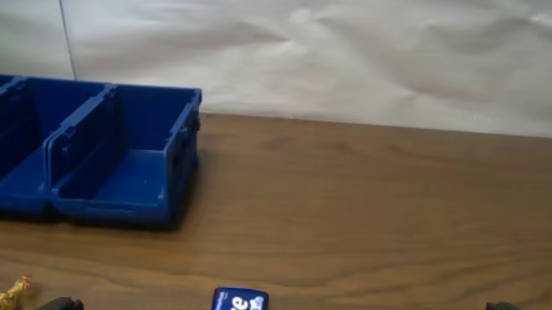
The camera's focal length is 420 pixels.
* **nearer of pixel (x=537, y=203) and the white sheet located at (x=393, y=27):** pixel (x=537, y=203)
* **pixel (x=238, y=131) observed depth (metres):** 0.577
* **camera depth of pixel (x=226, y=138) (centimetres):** 55.5
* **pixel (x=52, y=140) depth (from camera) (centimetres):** 34.7
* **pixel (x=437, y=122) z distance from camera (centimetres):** 62.3
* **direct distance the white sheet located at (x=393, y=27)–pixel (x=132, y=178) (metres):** 0.374
